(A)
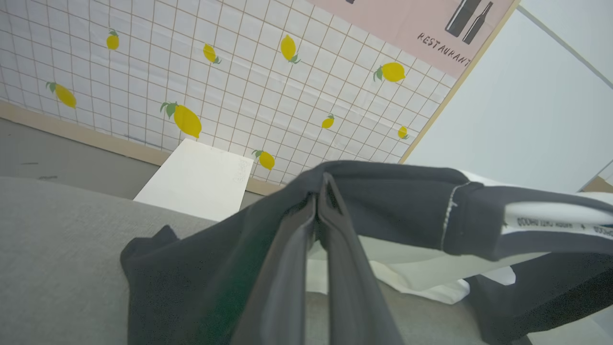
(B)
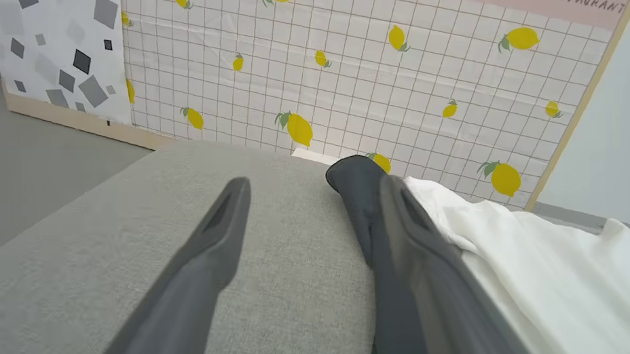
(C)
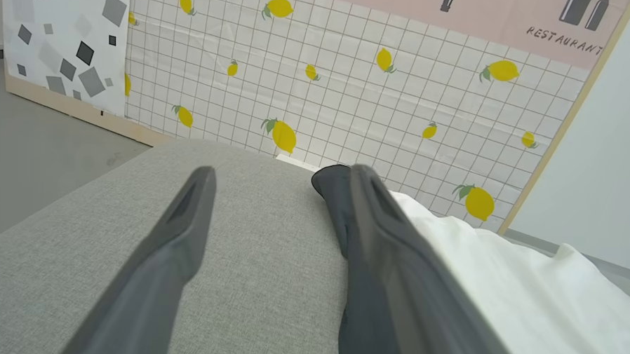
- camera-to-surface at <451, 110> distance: 94 centimetres
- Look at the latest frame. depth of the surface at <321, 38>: 91 centimetres
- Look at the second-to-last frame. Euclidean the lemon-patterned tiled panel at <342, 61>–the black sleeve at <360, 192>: 62 centimetres
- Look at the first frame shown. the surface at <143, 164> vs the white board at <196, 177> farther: the surface at <143, 164>
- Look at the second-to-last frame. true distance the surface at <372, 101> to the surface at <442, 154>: 25 centimetres
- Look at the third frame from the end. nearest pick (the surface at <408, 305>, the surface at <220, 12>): the surface at <408, 305>
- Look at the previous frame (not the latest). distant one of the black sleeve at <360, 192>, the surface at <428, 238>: the black sleeve at <360, 192>
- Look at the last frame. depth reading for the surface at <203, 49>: 98 centimetres
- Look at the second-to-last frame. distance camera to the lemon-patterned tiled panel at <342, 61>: 87 centimetres
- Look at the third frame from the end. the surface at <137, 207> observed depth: 26 centimetres
